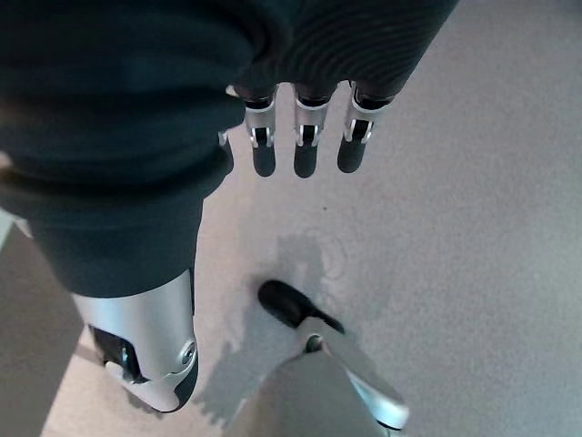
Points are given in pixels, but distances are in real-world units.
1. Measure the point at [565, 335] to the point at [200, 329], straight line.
72.0 cm
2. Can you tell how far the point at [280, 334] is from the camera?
59.8 cm
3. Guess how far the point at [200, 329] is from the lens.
61.0 cm
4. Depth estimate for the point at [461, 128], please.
63.5 cm
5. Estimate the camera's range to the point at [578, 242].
57.5 cm
